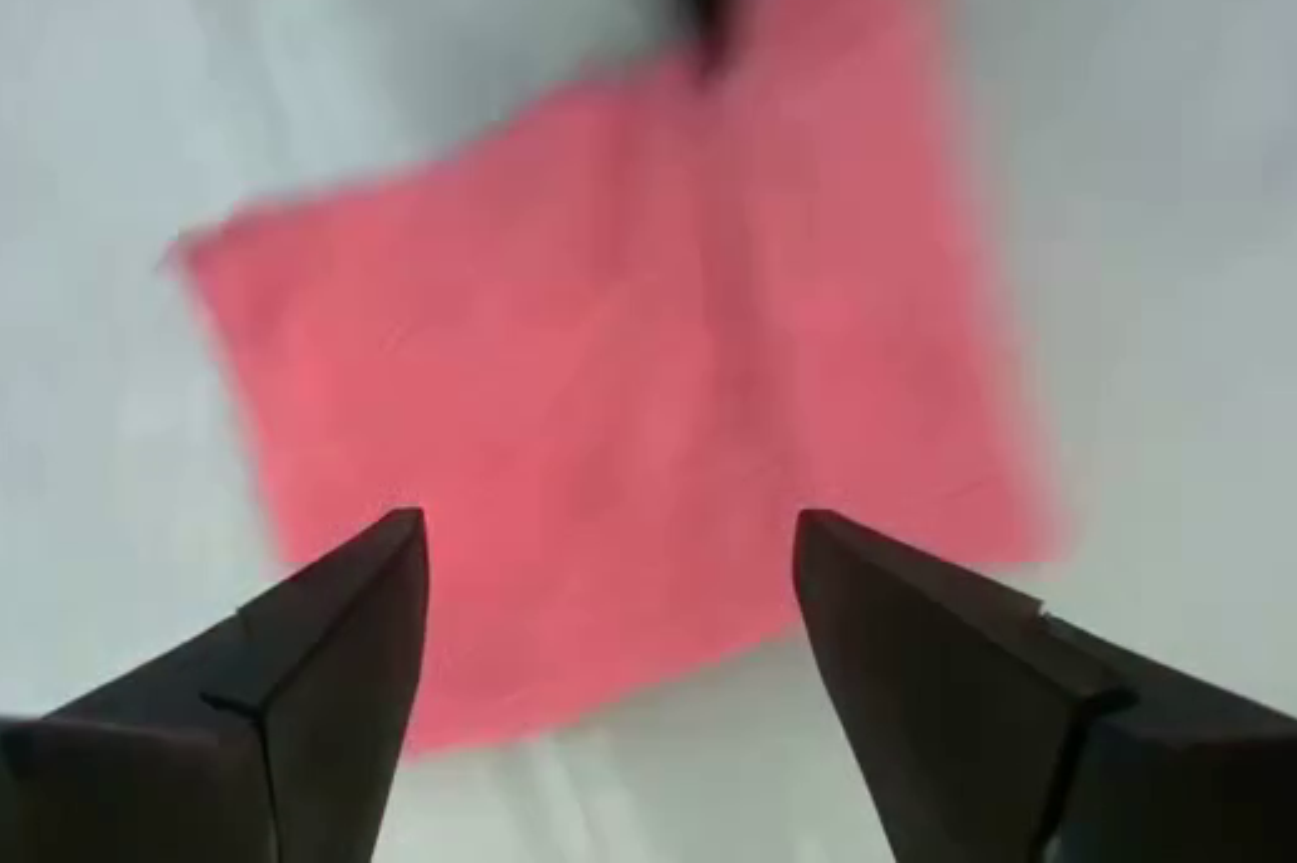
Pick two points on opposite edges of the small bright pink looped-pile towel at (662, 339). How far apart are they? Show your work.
Physical span ≈ 17.8 cm
Opposite edges: (264, 484), (969, 229)
Span in pixels = √((969 - 264)² + (484 - 229)²) = 750 px
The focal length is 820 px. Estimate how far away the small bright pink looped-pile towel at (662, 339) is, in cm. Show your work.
Distance = focal length × physical span / span in pixels = 820 × 17.8 / 750 = 19.5 cm
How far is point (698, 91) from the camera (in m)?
0.199
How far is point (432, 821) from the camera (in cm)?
18.1
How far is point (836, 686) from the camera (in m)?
0.096
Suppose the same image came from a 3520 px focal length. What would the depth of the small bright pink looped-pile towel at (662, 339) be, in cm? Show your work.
Distance = focal length × physical span / span in pixels = 3520 × 17.8 / 750 = 83.5 cm
